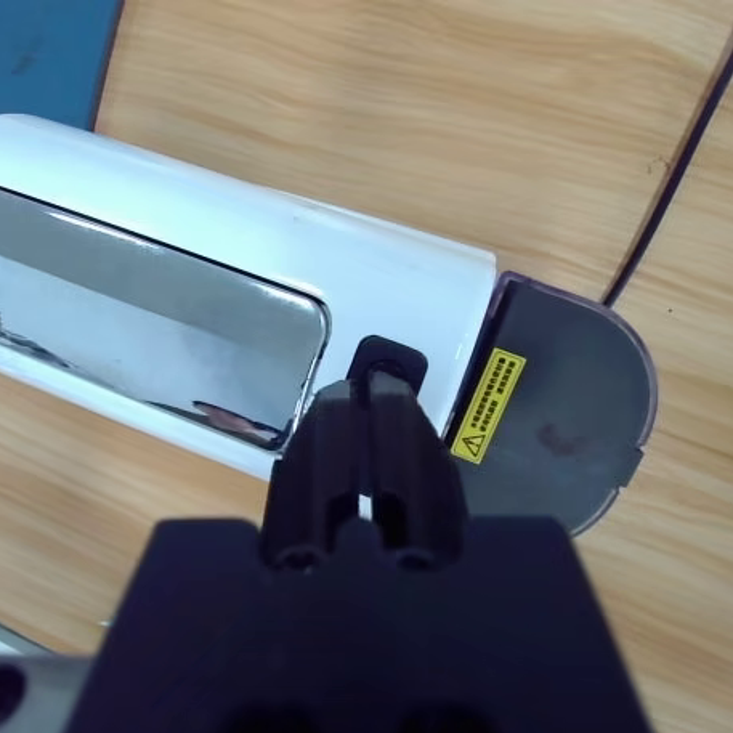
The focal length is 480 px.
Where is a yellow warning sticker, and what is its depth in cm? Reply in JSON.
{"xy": [488, 406], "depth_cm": 18.2}
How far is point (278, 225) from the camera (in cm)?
14.8
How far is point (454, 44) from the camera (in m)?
0.302
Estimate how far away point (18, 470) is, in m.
0.451
